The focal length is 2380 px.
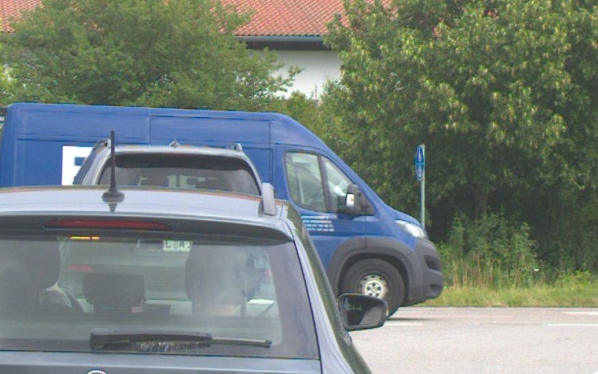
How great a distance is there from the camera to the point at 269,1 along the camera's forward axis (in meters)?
66.2

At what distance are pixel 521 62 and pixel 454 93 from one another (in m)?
1.43

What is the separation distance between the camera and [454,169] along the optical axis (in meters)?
46.6

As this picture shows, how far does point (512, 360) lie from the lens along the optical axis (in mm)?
20865

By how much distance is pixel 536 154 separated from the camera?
4652 cm

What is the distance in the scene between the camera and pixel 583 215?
4841 centimetres

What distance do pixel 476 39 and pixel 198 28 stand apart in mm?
9340

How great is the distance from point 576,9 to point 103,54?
11211mm

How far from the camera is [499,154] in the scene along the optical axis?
4628cm

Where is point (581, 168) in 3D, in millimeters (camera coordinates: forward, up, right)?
(46793, 343, 5503)

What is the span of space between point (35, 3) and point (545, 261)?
22482 mm

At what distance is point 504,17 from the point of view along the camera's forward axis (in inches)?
1784

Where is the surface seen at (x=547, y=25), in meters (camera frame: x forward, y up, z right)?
(45.55, 3.06, 4.71)

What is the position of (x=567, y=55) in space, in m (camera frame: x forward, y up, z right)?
(45.24, 2.48, 5.06)

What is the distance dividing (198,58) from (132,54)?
5.30 feet

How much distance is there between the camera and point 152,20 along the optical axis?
174ft

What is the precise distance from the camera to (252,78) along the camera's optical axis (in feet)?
173

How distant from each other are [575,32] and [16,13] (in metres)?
17.4
